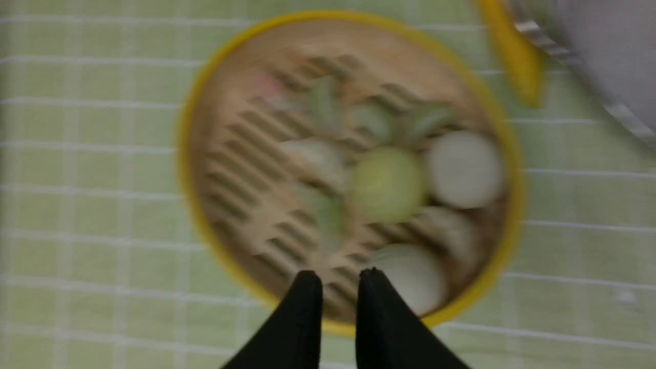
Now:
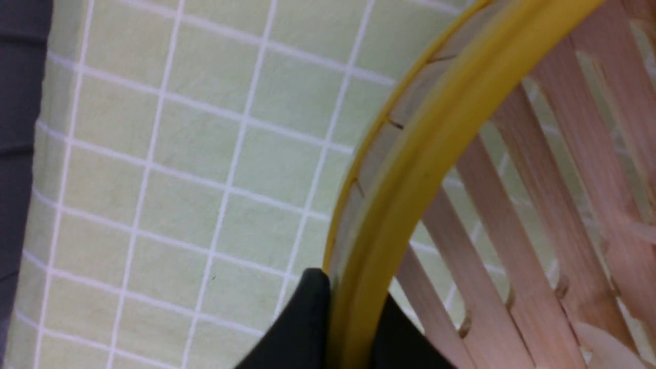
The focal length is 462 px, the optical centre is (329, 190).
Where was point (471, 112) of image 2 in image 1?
moved
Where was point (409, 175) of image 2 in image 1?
moved
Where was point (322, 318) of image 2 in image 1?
on the gripper
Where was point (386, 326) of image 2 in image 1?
on the gripper
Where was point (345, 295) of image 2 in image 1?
on the gripper
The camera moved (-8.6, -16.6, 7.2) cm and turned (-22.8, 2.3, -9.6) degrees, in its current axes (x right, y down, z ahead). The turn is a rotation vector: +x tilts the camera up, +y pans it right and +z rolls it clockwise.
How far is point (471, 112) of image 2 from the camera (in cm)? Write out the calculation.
In image 1: it moved, so can't triangulate
Estimated depth ≈ 7.4 cm
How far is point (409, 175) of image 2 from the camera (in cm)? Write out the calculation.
In image 1: it moved, so can't triangulate
Estimated depth ≈ 7.7 cm
